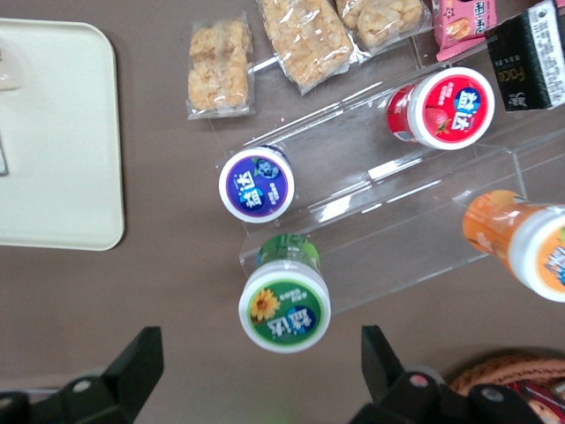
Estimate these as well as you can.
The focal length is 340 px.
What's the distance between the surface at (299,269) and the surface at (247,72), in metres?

I get 0.244 m.

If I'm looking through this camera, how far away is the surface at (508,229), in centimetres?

About 21.2 cm from the camera.

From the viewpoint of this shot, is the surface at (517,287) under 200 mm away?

No.

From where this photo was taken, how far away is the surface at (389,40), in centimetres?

Around 32.7 cm.

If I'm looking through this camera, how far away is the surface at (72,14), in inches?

Estimated at 15.0 in.

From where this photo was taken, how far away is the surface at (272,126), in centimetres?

40.0 cm or so.

